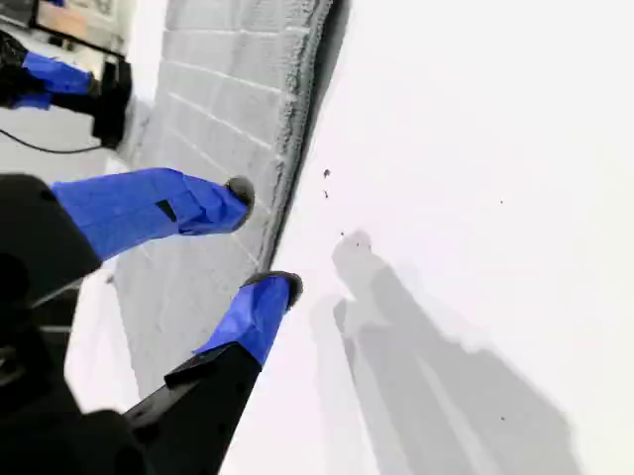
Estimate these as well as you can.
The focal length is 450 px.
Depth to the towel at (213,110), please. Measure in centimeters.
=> 28.0 centimeters.
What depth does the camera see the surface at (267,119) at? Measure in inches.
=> 8.1 inches.
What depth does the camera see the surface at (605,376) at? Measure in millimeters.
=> 86 millimeters.
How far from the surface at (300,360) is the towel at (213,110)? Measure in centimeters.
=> 17.9 centimeters.
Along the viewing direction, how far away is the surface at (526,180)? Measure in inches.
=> 4.1 inches.
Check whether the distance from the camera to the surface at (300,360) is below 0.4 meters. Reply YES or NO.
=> YES.
